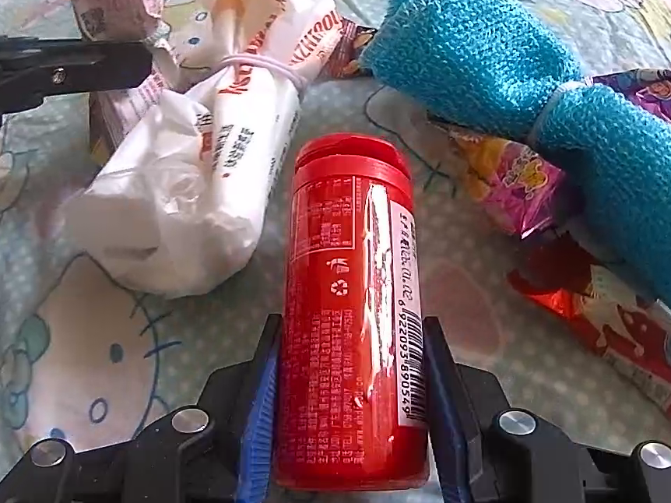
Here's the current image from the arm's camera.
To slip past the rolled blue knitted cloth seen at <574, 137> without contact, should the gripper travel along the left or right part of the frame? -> left
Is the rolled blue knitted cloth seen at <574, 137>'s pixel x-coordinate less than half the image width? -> no
